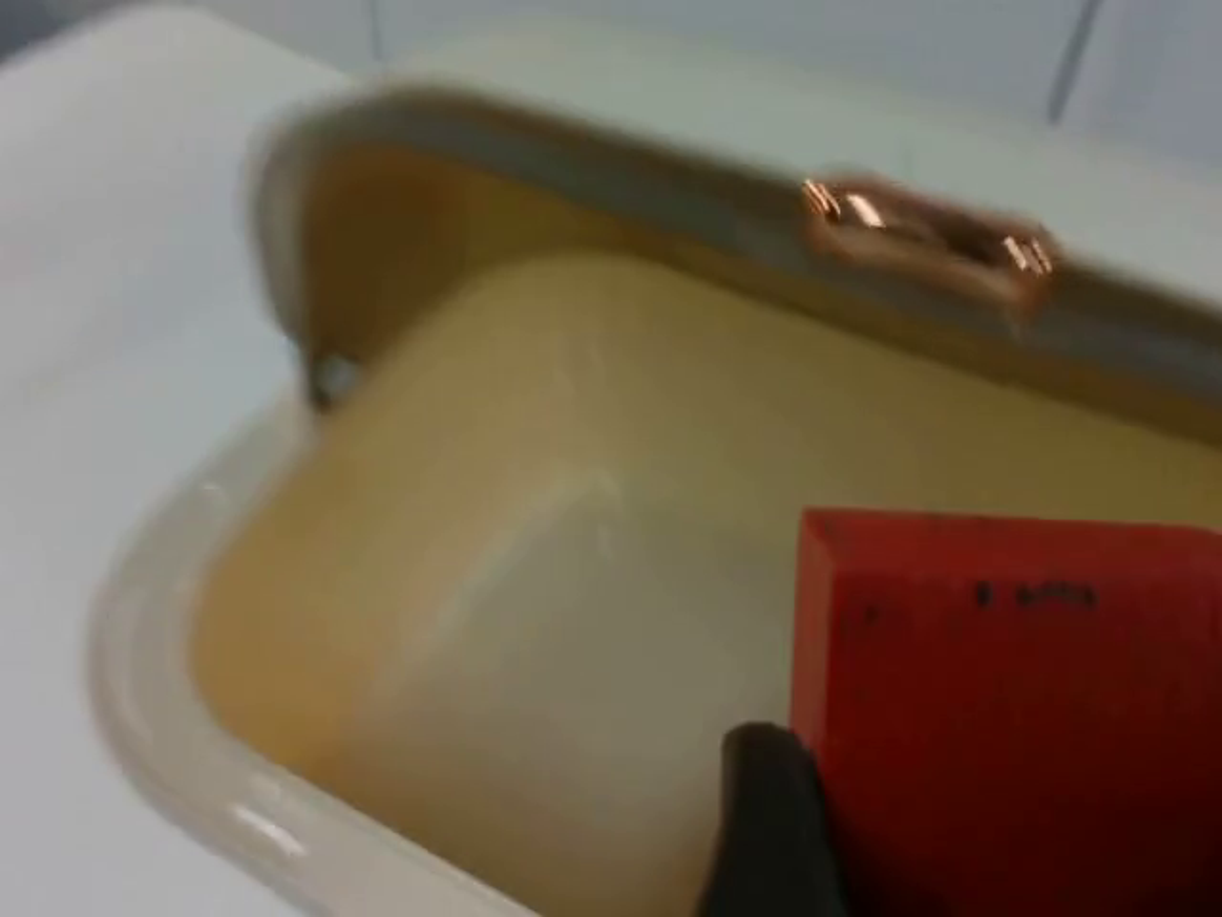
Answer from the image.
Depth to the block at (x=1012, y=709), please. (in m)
0.103 meters
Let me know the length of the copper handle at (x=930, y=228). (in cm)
5.1 centimeters
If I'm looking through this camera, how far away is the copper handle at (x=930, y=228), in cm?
22.5 centimeters
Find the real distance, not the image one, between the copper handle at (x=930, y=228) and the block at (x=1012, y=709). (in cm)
14.2 centimeters
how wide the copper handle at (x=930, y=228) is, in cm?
1.6 centimeters
